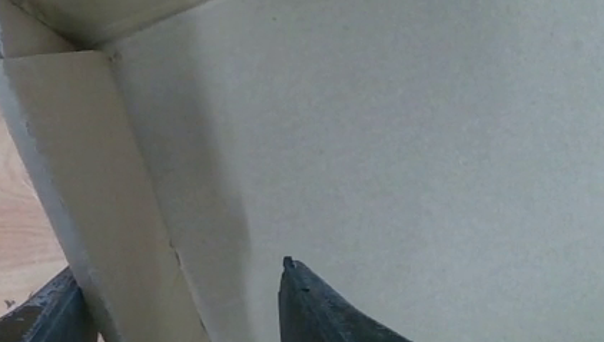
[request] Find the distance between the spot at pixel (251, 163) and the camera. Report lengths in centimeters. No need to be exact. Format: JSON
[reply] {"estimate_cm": 18}
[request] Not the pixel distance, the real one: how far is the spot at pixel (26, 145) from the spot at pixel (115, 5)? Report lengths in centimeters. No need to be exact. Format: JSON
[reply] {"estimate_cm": 5}
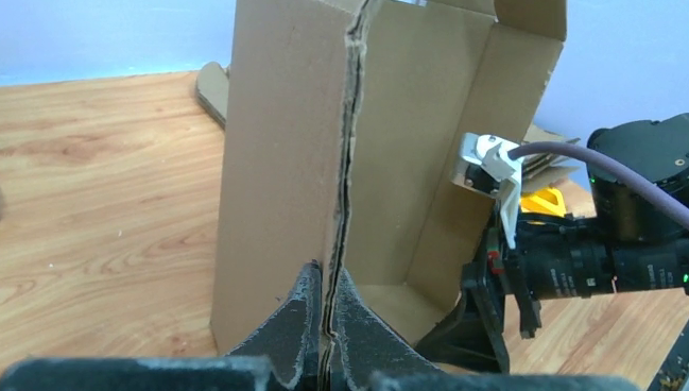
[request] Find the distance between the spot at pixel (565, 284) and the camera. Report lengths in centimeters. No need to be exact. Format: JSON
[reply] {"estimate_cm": 32}
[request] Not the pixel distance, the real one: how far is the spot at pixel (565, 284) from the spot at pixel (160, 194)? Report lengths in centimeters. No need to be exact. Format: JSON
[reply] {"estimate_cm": 39}
